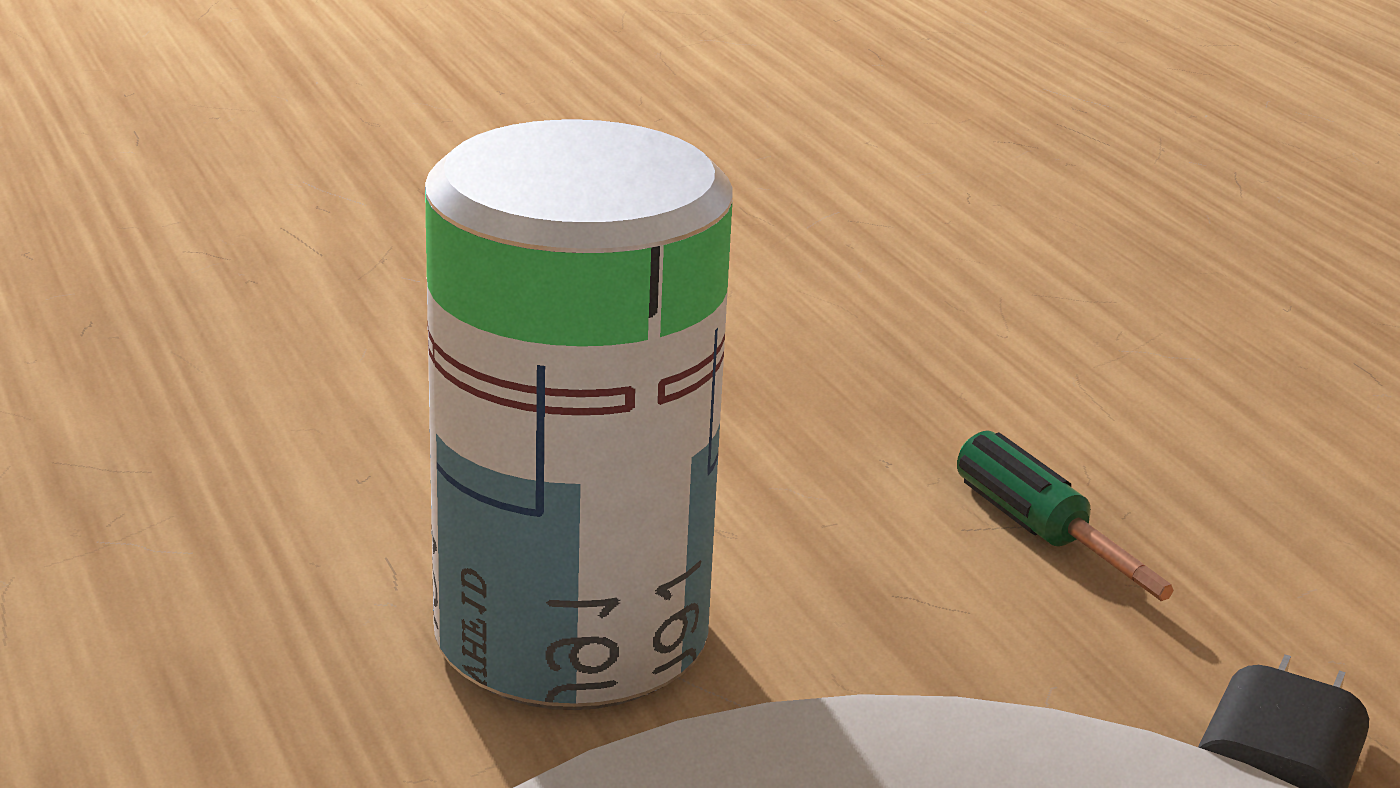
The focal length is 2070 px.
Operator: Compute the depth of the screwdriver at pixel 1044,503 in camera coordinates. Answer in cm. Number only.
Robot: 54.1
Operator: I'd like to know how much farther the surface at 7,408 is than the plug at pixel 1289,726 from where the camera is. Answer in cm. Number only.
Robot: 13.7
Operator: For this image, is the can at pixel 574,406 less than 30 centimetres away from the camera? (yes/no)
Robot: No.
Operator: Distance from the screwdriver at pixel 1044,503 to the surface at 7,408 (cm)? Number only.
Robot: 29.2
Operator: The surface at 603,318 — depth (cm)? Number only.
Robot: 42.4
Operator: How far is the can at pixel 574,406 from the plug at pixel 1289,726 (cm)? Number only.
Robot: 17.1
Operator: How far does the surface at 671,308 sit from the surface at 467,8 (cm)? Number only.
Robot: 52.8
